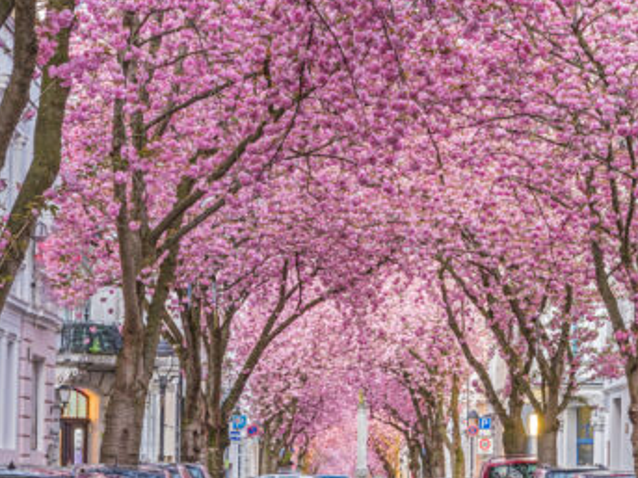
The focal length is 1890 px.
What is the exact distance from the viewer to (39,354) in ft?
119

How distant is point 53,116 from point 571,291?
20.4 m

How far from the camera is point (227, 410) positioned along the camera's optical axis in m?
37.3

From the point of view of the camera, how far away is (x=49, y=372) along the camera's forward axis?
1492 inches

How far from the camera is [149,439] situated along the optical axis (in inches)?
2210

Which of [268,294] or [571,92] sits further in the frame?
[268,294]

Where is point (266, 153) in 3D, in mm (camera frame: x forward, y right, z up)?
(21021, -577, 950)

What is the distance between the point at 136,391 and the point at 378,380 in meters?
38.8

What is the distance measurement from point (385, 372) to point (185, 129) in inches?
1524

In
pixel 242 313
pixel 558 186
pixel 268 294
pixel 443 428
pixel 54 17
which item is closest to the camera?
pixel 54 17

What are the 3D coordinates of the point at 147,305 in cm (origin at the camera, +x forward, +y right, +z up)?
(2674, -240, -94)

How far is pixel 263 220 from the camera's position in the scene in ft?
94.8

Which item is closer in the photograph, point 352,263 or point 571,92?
point 571,92

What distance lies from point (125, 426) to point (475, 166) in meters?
5.77

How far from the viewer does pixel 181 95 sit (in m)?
23.4

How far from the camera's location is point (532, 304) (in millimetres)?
33419

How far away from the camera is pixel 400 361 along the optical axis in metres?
58.5

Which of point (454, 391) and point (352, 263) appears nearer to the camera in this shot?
point (352, 263)

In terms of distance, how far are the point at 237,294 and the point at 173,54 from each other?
495 inches

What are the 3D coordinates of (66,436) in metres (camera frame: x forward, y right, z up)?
(43.86, -5.81, -4.54)

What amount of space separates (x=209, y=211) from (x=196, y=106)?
228cm

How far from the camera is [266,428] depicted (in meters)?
76.6

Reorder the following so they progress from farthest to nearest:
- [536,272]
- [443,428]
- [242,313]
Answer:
1. [443,428]
2. [242,313]
3. [536,272]
